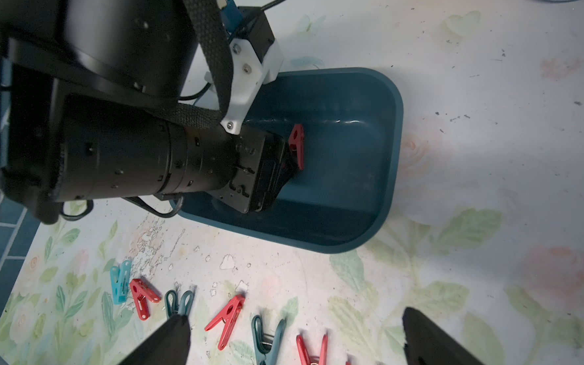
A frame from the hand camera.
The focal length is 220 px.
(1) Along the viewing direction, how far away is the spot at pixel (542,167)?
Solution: 201 millimeters.
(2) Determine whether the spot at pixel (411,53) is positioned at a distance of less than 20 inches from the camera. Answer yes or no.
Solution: Yes.
